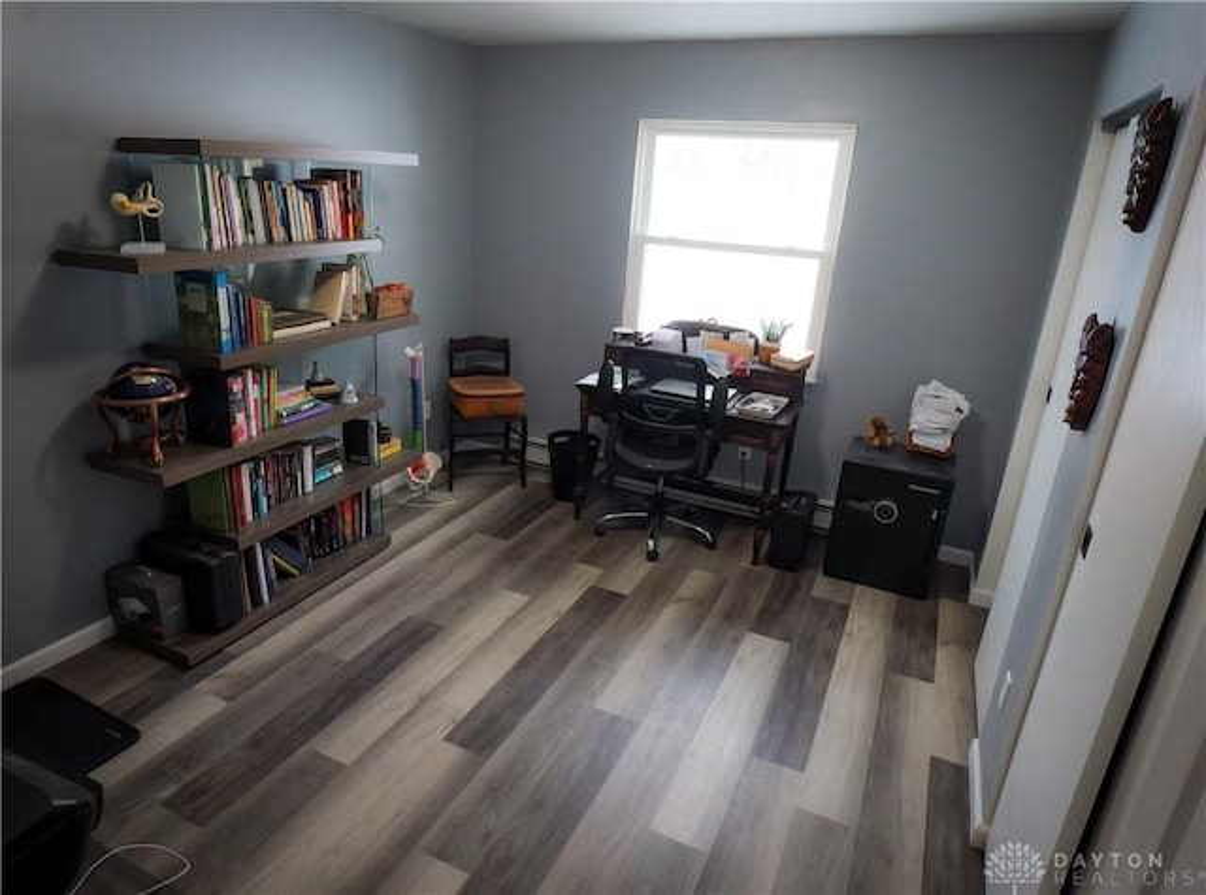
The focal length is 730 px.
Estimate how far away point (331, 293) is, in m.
3.06
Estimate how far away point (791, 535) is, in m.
3.44
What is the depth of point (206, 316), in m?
2.46
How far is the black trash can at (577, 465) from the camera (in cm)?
403.5
